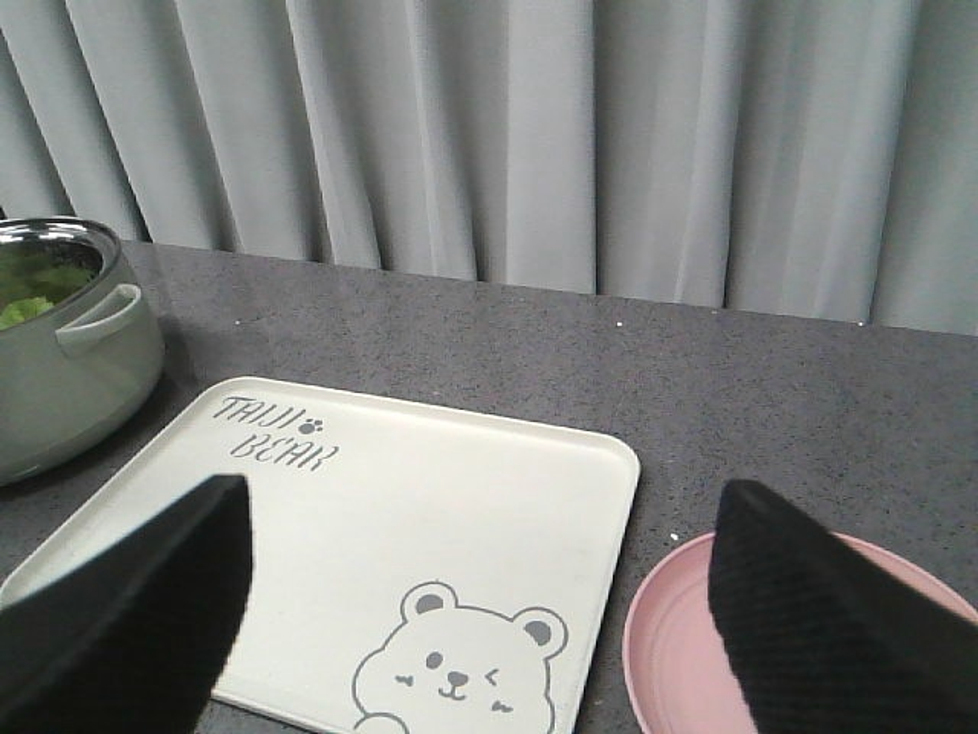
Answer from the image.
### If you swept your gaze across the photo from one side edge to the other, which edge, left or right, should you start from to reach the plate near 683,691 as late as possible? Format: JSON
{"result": "left"}

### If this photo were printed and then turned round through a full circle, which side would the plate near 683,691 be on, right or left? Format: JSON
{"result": "right"}

